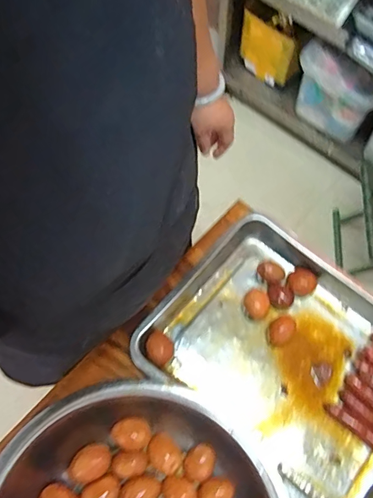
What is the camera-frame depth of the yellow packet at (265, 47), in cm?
145.1
